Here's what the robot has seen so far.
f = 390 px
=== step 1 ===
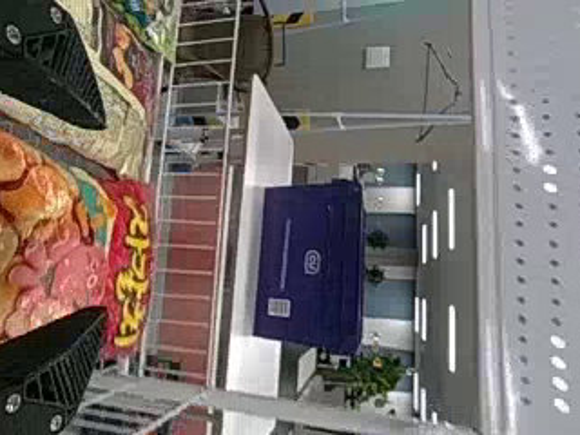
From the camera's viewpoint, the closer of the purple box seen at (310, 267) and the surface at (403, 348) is the purple box seen at (310, 267).
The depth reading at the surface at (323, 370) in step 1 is 8.18 m.
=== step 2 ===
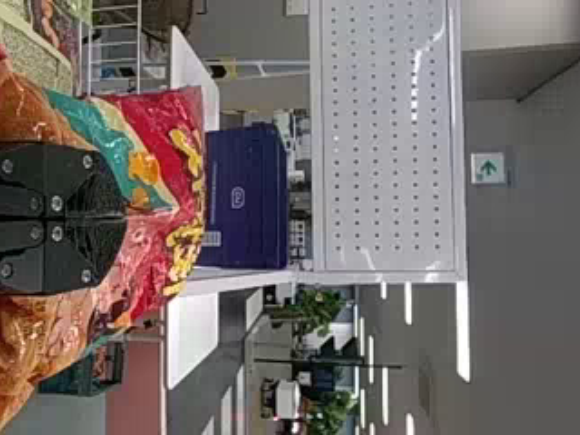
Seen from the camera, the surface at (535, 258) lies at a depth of 2.72 m.
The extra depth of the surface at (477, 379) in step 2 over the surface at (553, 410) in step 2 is 1.03 m.
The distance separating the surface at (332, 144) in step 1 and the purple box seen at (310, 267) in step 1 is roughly 1.39 m.
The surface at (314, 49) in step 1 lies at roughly 2.32 m from the camera.
